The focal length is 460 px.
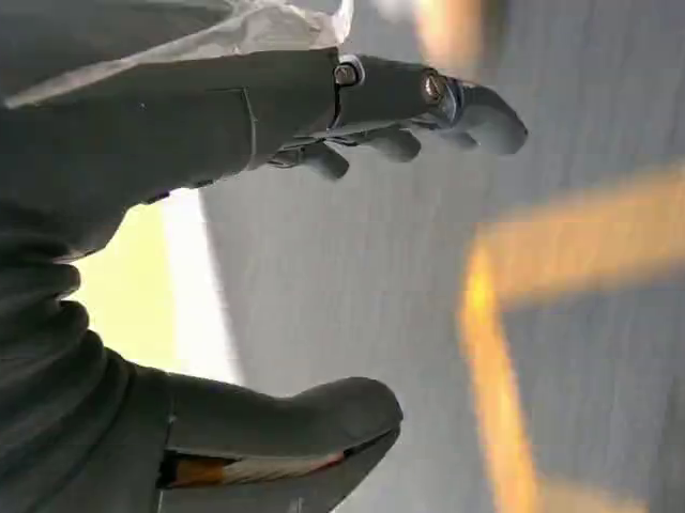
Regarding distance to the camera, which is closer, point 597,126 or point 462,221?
point 597,126

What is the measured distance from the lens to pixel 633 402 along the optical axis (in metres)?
0.46

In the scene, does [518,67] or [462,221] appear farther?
[462,221]

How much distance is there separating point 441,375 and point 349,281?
0.709ft

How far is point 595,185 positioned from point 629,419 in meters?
0.26

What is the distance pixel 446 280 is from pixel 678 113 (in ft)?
1.08

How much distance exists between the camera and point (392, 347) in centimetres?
72.4

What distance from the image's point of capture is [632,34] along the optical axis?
40.8cm

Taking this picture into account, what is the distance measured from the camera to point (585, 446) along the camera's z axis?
0.51 meters

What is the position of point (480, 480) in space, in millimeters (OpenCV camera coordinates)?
(198, 324, 638)

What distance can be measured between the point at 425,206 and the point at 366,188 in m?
0.11

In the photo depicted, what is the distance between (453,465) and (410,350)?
184 millimetres

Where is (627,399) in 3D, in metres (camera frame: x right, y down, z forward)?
(0.312, 0.157, 0.467)

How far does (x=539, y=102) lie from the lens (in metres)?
0.48

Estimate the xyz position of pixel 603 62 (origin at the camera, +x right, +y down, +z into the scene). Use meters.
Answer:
(0.261, -0.195, 0.431)

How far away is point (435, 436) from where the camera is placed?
689 millimetres

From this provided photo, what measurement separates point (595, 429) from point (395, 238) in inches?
14.22

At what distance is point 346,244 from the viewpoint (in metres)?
0.76

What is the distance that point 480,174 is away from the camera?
22.01 inches

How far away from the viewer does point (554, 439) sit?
0.54m
